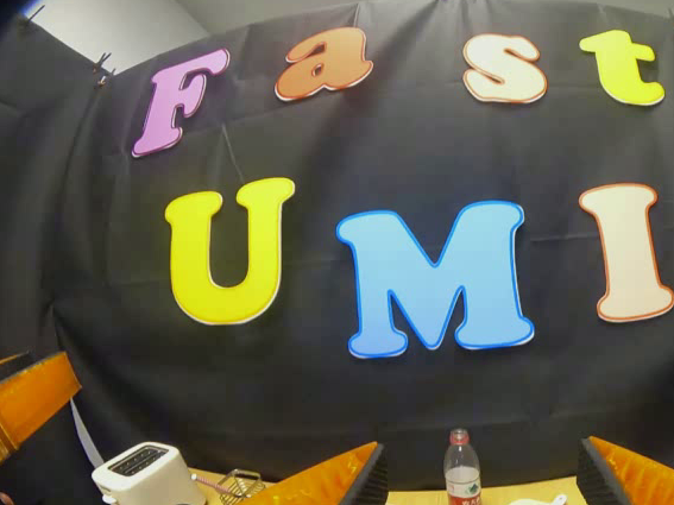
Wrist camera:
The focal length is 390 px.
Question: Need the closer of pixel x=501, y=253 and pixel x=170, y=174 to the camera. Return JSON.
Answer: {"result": "pixel x=501, y=253"}

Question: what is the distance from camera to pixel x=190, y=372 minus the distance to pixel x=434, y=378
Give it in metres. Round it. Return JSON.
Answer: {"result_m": 0.11}

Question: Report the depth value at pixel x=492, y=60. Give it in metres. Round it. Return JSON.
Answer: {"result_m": 0.74}

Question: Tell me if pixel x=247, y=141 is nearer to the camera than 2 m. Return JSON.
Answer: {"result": true}

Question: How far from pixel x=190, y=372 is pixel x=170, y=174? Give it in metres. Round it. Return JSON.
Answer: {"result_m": 0.52}

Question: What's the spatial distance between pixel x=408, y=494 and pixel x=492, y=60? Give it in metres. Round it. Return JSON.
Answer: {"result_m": 1.12}

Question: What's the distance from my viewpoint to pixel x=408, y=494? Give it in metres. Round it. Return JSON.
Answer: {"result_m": 0.63}

